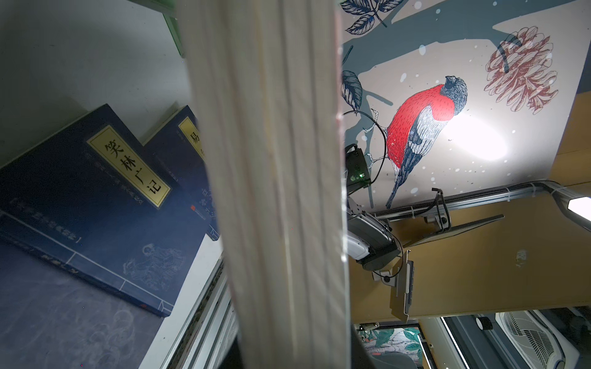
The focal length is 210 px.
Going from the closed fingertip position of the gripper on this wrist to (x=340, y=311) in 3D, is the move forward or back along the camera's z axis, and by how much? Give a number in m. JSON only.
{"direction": "back", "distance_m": 0.031}

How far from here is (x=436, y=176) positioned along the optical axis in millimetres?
755

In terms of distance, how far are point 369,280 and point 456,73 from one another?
926 mm

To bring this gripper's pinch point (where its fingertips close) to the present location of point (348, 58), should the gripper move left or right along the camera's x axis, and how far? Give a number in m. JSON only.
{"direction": "right", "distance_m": 0.165}

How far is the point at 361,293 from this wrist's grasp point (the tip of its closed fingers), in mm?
1220

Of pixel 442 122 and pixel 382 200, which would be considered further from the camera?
pixel 382 200

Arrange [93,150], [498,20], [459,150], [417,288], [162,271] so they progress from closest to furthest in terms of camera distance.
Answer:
[93,150] < [162,271] < [498,20] < [459,150] < [417,288]

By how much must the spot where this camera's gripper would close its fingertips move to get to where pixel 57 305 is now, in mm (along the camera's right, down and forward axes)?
(-182, 40, 66)

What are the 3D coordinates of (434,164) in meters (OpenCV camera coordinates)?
(0.494, -0.050, 0.733)

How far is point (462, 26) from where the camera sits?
1.833ft

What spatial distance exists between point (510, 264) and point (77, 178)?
1.441m

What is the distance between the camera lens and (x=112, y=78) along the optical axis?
0.253m

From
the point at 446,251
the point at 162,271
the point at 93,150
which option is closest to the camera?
the point at 93,150

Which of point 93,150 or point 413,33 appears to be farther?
point 413,33

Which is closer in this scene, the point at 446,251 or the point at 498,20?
the point at 498,20

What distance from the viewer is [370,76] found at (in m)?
0.637

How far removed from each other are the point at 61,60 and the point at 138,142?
0.094m

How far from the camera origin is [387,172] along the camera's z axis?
76.4 cm

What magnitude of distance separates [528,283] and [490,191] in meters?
0.611

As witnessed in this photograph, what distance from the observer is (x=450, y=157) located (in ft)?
2.350

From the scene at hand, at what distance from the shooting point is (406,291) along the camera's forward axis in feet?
2.027

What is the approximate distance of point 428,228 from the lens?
32.26 inches

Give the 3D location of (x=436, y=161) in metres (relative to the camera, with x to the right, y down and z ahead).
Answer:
(0.496, -0.060, 0.728)

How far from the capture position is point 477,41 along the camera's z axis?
0.567 metres

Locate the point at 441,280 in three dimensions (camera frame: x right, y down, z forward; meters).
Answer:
(0.725, 0.466, 1.025)

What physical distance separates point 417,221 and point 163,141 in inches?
35.01

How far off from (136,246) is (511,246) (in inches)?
52.10
